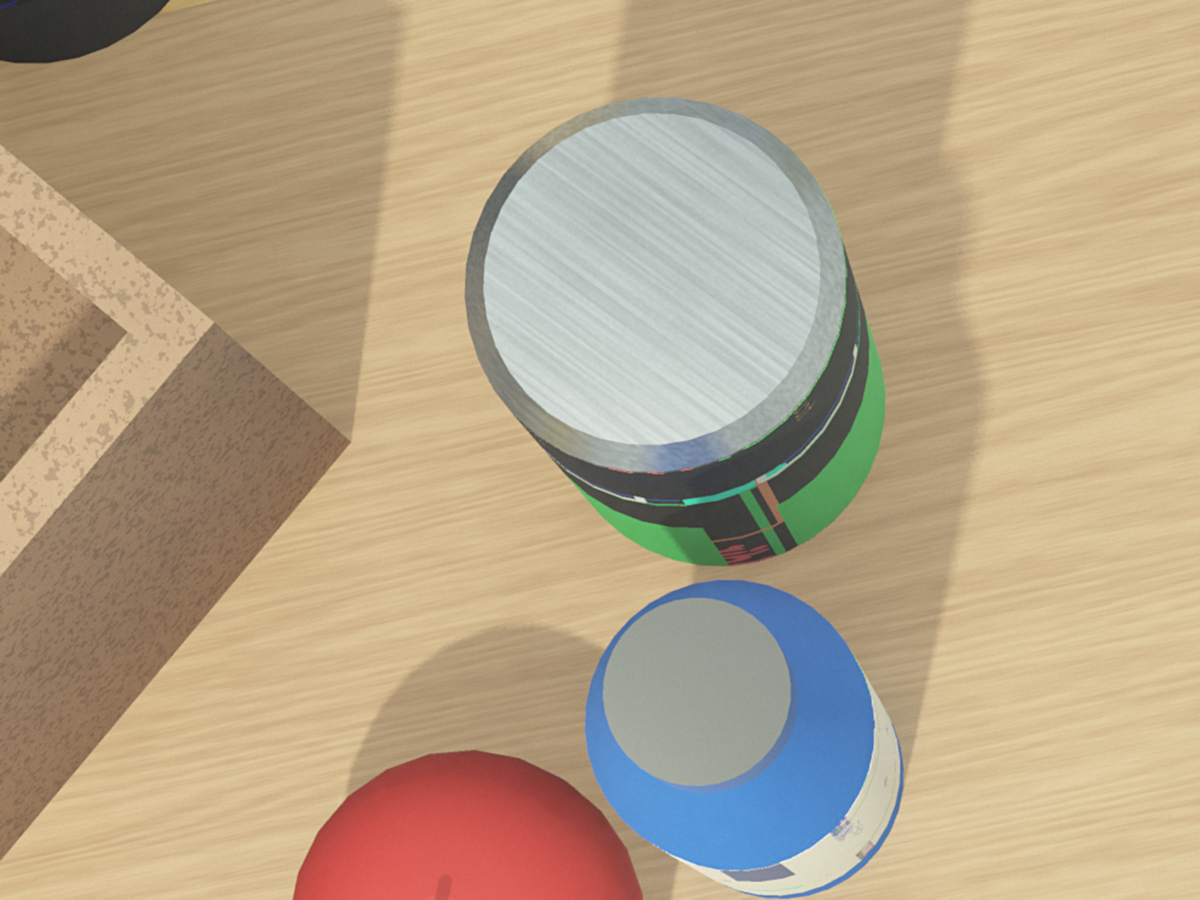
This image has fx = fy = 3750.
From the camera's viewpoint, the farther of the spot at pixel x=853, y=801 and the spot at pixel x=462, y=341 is the spot at pixel x=462, y=341.
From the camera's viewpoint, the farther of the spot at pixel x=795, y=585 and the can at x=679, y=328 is the spot at pixel x=795, y=585.
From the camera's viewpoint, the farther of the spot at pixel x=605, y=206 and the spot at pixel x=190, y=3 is the spot at pixel x=190, y=3.
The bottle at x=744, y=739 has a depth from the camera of 23 inches.
